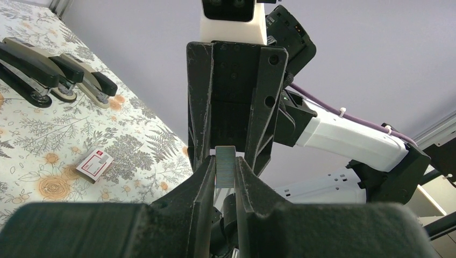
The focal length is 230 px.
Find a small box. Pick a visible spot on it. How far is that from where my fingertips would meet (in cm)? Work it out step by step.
Where the fingertips would meet: at (225, 160), depth ≈ 14.9 cm
Small box: at (95, 163), depth ≈ 42.1 cm
Ahead = object depth - fingertip depth = 42.1 - 14.9 = 27.2 cm
Right of the fingertips ≈ -24.2 cm
Down from the fingertips ≈ 4.0 cm
Total distance = √(ahead² + right² + down²) = √(27.2² + (-24.2)² + 4.0²) = 36.6 cm
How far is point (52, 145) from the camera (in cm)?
39.6
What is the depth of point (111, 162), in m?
0.462
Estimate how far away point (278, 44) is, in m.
0.252
